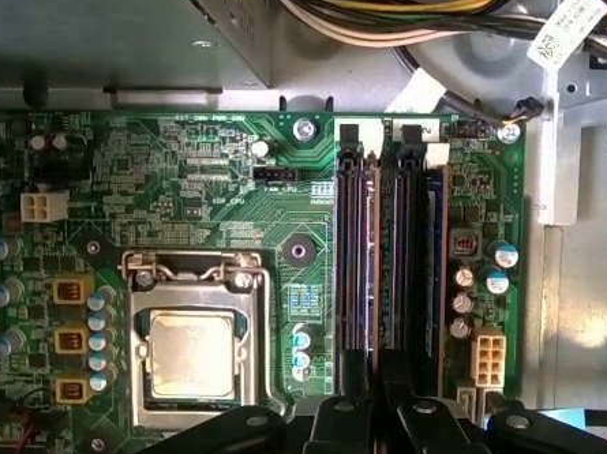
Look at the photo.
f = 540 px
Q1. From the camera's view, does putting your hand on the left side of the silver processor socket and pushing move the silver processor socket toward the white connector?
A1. Yes

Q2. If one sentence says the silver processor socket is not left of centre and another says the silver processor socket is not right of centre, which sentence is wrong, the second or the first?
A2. The first

